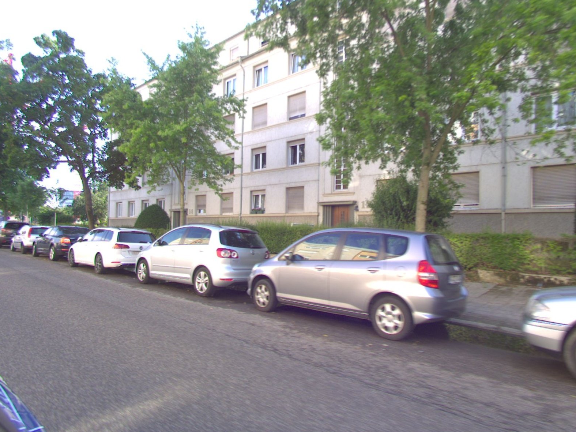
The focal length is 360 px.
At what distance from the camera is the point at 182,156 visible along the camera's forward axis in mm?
16432

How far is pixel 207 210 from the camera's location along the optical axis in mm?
30214

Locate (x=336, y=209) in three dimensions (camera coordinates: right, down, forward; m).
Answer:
(2.95, -0.39, 22.15)

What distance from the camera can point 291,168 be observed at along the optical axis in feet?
78.6

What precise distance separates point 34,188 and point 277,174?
2840 centimetres

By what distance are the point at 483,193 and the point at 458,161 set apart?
4.31m

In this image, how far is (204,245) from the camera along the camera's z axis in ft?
26.1

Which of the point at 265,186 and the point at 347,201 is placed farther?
the point at 265,186

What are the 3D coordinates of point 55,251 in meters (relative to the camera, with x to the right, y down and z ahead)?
(-9.40, 1.38, 14.98)

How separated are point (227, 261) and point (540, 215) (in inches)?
528

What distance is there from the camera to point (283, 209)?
79.9 feet

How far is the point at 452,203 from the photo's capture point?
545 inches

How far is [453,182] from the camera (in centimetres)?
1221

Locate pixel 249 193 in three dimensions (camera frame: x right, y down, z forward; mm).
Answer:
(-2823, -1614, 26796)

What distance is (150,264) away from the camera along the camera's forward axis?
9340 millimetres

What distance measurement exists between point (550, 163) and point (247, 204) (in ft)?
60.5

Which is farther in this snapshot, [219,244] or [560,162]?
[560,162]

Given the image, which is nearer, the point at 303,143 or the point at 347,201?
the point at 347,201

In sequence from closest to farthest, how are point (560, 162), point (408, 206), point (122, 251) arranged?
point (122, 251)
point (408, 206)
point (560, 162)

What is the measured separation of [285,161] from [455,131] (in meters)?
13.5

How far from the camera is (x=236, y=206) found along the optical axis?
27660 millimetres

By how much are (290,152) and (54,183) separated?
70.8 feet

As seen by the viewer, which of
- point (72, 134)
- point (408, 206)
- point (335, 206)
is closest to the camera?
point (408, 206)
